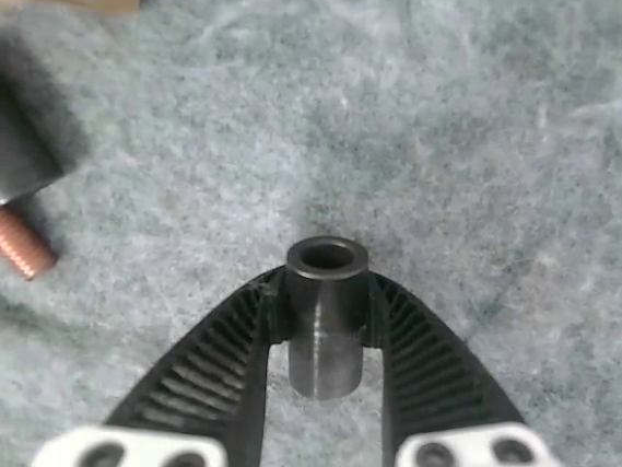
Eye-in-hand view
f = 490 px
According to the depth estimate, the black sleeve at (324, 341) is 4.4 in from the camera.
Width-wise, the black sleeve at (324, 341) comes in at 0.7 in.
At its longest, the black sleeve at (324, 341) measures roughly 1.5 in.
